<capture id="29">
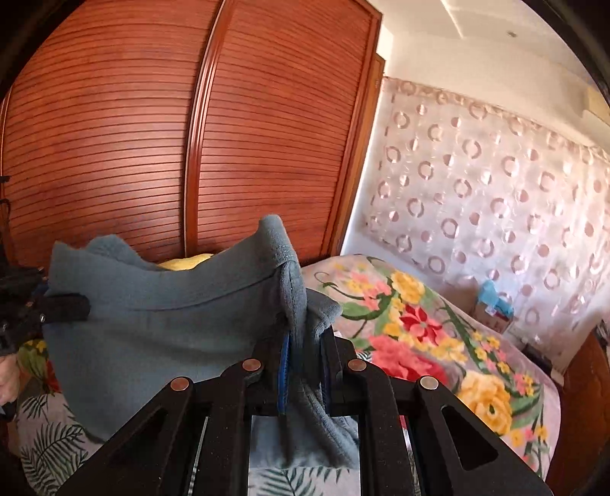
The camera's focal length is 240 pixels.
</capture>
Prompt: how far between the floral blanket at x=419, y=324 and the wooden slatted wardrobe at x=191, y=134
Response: 101.1 cm

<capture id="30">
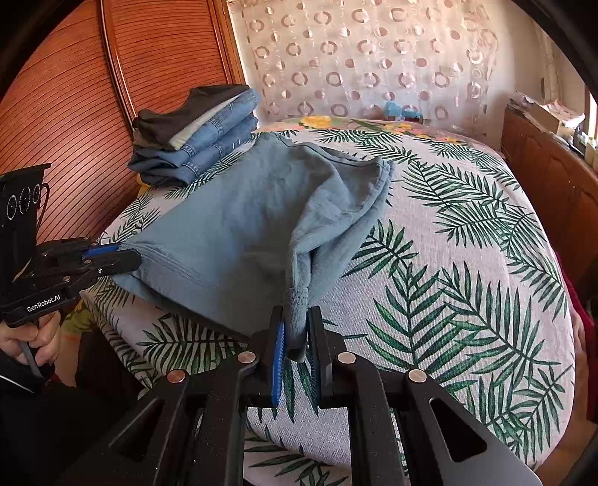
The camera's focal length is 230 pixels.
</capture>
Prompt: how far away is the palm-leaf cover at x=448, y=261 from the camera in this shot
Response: 19.6 cm

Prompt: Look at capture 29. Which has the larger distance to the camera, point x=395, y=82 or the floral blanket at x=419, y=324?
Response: Point x=395, y=82

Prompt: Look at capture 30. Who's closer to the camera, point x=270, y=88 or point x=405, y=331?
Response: Point x=405, y=331

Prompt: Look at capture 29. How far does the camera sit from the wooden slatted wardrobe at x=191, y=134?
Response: 52.0 cm

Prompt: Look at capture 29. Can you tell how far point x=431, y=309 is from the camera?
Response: 96.9 cm

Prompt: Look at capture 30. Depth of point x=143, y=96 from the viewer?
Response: 60.0 cm

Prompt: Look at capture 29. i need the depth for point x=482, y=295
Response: 129.3 cm

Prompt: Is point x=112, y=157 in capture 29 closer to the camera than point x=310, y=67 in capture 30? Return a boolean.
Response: True

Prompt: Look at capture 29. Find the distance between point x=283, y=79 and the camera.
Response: 59.2 cm

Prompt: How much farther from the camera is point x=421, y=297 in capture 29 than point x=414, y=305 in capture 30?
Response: 86.3 cm

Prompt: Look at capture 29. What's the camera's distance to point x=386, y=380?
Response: 7.1 cm

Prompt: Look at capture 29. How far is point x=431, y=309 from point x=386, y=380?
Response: 106.7 cm

